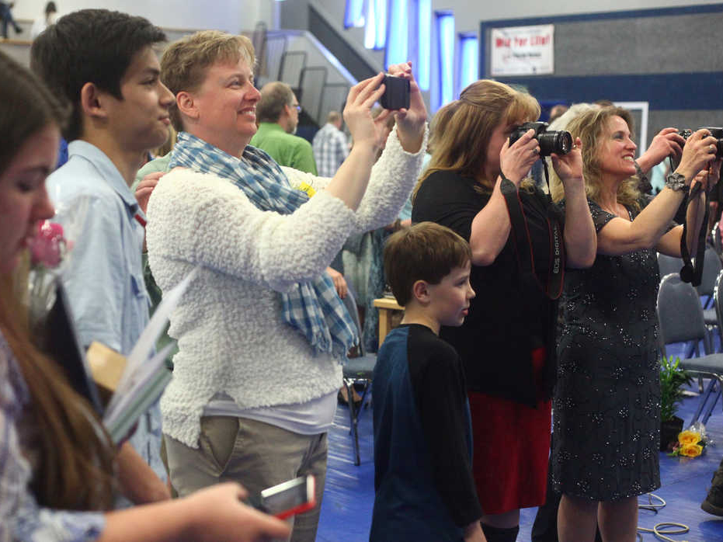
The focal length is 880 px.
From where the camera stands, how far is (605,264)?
2.47 metres

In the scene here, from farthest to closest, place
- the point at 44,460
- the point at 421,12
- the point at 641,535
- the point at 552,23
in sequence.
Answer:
the point at 421,12 → the point at 552,23 → the point at 641,535 → the point at 44,460

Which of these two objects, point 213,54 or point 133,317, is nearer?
point 133,317

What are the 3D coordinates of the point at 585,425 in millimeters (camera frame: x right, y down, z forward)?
(625, 432, 2446)

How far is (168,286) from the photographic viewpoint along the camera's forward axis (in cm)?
167

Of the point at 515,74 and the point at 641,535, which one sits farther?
the point at 515,74

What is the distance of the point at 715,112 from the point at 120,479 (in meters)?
11.0

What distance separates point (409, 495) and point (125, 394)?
1.08 metres

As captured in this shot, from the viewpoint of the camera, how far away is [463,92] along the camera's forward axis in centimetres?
241

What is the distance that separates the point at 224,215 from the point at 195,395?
375mm

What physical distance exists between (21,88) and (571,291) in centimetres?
193

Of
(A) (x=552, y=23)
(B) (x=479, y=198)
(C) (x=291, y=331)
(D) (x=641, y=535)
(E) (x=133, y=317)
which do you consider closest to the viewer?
(E) (x=133, y=317)

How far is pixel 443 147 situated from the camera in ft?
7.75

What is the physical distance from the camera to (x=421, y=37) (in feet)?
48.2

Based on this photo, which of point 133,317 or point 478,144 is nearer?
point 133,317

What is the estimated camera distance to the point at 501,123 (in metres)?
2.31

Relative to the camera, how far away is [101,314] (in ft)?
3.81

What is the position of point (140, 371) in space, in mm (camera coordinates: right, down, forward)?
(-235, 107, 929)

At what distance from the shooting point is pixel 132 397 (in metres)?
0.91

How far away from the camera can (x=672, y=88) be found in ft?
36.7

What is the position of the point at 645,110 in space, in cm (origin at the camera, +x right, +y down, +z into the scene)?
(367, -207, 1136)

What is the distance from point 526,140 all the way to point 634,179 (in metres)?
0.74

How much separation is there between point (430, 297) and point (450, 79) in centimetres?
1281
